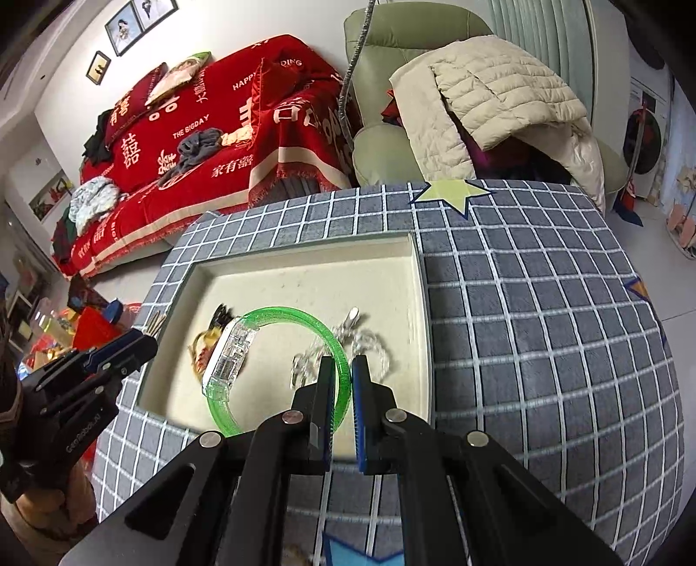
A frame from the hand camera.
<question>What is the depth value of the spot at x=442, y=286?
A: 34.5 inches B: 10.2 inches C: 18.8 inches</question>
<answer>B: 10.2 inches</answer>
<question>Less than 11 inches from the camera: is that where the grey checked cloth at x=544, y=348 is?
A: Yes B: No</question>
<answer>A: Yes</answer>
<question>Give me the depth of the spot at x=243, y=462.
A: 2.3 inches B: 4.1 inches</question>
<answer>A: 2.3 inches</answer>
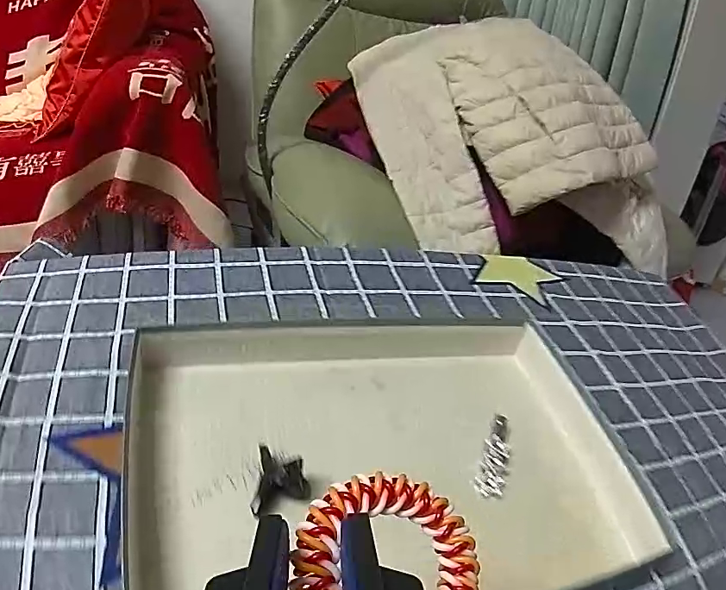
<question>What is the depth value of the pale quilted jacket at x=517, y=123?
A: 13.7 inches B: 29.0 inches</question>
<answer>B: 29.0 inches</answer>
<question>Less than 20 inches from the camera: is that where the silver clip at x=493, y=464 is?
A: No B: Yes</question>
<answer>B: Yes</answer>
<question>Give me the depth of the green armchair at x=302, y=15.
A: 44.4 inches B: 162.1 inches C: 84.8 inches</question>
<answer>A: 44.4 inches</answer>
